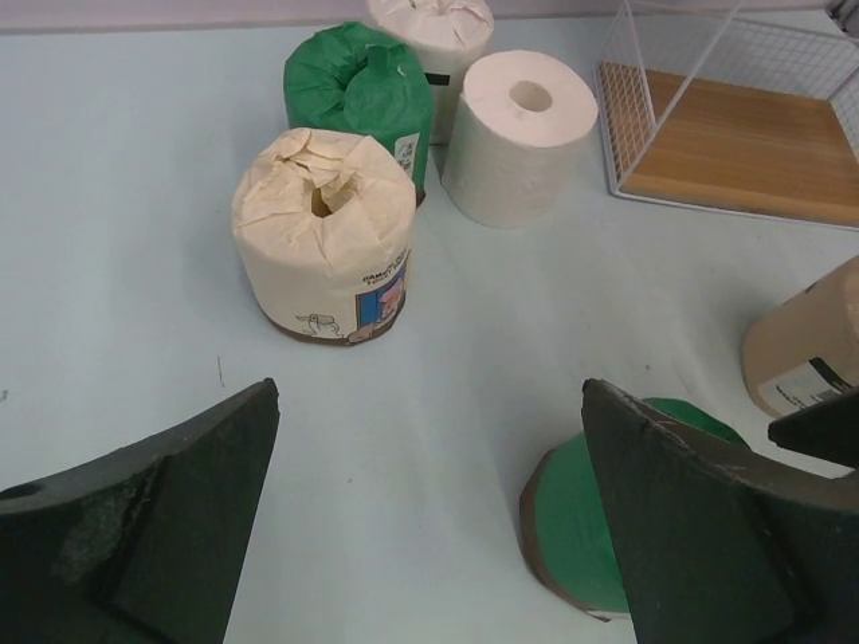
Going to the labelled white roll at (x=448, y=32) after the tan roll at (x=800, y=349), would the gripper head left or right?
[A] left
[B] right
[A] left
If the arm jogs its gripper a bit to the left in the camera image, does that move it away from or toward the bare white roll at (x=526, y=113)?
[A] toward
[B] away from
[B] away from
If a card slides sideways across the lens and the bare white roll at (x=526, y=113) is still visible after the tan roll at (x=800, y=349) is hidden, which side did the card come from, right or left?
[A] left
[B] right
[B] right
